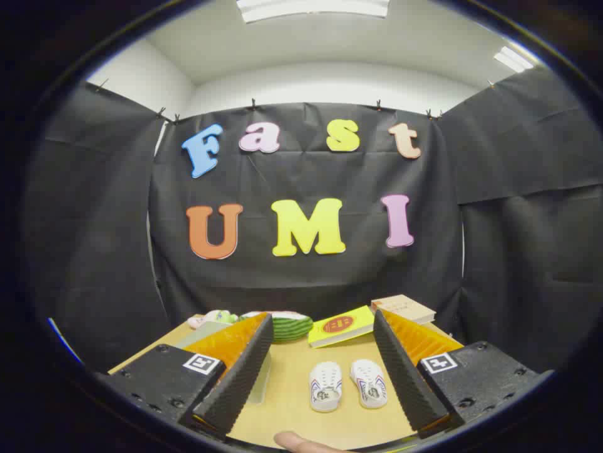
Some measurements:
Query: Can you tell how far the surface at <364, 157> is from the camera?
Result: 105.7 centimeters
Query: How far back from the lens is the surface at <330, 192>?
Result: 103.8 centimeters
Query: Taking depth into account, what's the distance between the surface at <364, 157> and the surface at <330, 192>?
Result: 32.4 centimeters
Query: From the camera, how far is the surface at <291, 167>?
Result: 105.6 centimeters
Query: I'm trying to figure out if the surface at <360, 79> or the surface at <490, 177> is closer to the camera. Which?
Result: The surface at <490, 177>
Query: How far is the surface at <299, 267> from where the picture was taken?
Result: 98.7 centimeters
